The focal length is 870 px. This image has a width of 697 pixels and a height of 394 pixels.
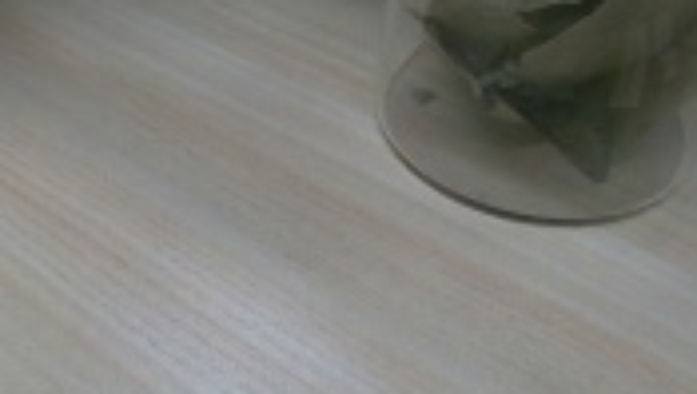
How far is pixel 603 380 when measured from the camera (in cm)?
14.3

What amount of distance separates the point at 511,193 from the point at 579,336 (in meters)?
0.030

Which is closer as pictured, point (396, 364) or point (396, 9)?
point (396, 364)

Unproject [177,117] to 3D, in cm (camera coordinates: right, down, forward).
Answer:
(-3.6, -1.7, 18.1)

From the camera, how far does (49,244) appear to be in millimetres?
153

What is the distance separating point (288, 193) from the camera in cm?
16.7

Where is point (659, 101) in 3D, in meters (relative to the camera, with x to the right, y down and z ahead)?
(0.050, -0.015, 0.151)

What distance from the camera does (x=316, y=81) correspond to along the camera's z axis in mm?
193

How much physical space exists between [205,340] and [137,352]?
0.011m

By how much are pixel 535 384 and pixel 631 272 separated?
0.032 meters

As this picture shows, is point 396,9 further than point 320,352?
Yes

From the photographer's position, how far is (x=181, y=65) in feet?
0.636

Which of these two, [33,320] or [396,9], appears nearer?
[33,320]

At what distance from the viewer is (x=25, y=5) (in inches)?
8.16

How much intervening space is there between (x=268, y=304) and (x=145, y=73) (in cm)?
7.1

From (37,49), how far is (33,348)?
85mm

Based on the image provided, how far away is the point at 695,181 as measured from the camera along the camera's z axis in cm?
17.8

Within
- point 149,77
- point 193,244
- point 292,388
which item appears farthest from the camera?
point 149,77

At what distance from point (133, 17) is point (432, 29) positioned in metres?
0.084

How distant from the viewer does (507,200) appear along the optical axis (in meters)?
0.165

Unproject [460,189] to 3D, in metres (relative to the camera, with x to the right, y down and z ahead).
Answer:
(0.020, -0.001, 0.168)

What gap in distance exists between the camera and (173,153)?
173mm

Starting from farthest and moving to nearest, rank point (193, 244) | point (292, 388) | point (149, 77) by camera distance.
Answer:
point (149, 77), point (193, 244), point (292, 388)
